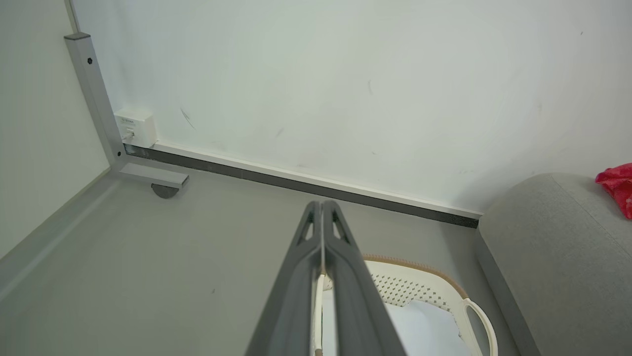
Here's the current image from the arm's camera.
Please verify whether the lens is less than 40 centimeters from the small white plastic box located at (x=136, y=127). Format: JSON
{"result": false}

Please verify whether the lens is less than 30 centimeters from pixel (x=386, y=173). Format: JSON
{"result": false}

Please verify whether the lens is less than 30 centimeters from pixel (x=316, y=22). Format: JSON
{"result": false}

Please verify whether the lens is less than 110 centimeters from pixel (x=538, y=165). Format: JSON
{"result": true}

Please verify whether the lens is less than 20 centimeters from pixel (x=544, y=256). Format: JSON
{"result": false}

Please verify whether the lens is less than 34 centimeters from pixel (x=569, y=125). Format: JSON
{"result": false}

